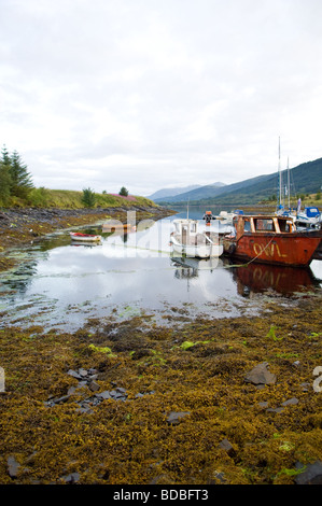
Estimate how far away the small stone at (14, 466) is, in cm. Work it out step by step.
Edge pixels: (12, 456), (13, 479)
Actual span ≈ 36.2 cm
Span in the image = √((13 − 12)² + (479 − 456)²) = 23 px
Focal length ≈ 280 px
Distance from the camera = focal length × actual span / span in the image = 280 × 36.2 / 23 = 440.7 cm
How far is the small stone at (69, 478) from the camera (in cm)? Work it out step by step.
Edge pixels: (61, 478), (79, 478)
Actual span ≈ 27.2 cm
Span in the image = 79 − 61 = 18 px
Distance from the camera = focal length × actual span / span in the image = 280 × 27.2 / 18 = 423.1 cm
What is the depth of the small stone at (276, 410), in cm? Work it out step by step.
Edge pixels: (266, 411), (284, 409)
Actual span ≈ 34.9 cm
Span in the image = √((284 − 266)² + (411 − 409)²) = 18 px
Distance from the camera = focal length × actual span / span in the image = 280 × 34.9 / 18 = 542.9 cm
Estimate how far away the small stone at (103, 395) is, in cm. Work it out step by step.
Edge pixels: (95, 396), (109, 394)
Actual span ≈ 33.8 cm
Span in the image = √((109 − 95)² + (396 − 394)²) = 14 px
Distance from the camera = focal length × actual span / span in the image = 280 × 33.8 / 14 = 676.0 cm
